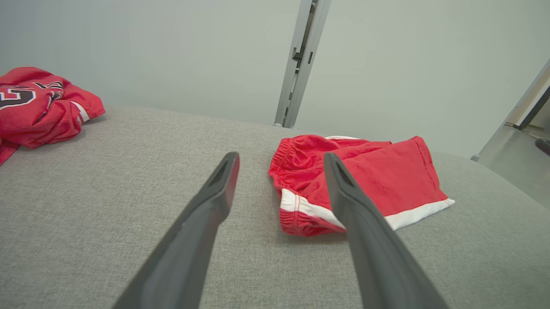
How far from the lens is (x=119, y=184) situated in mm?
228

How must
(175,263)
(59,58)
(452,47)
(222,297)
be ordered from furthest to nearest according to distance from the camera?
1. (452,47)
2. (59,58)
3. (222,297)
4. (175,263)

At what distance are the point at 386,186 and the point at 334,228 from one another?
0.138 meters

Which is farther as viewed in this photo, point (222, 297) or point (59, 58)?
point (59, 58)

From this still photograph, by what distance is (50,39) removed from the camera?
541mm

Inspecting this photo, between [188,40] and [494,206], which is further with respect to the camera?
[188,40]

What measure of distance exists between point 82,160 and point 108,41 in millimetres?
504

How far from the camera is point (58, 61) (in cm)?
57.3

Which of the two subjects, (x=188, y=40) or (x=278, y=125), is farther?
(x=278, y=125)

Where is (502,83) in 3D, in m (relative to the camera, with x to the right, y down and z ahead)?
(0.890, -0.248, 0.770)

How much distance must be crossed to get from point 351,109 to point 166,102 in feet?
2.111

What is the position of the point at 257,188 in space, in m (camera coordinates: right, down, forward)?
(-0.023, 0.053, 0.266)

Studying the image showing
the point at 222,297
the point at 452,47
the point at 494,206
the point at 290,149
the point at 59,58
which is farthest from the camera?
the point at 452,47

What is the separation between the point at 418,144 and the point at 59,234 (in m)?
0.475

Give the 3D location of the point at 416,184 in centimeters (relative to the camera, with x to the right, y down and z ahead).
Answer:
(21.5, 5.8, 31.3)

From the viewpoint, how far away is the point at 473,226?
11.43 inches

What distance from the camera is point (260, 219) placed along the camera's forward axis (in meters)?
0.228

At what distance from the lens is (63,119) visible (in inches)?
10.12

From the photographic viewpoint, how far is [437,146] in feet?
2.977

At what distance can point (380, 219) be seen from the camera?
69mm

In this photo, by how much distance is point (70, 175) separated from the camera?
0.738 ft

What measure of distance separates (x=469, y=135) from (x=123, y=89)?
1.367 meters

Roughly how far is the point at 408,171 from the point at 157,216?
1.140 feet
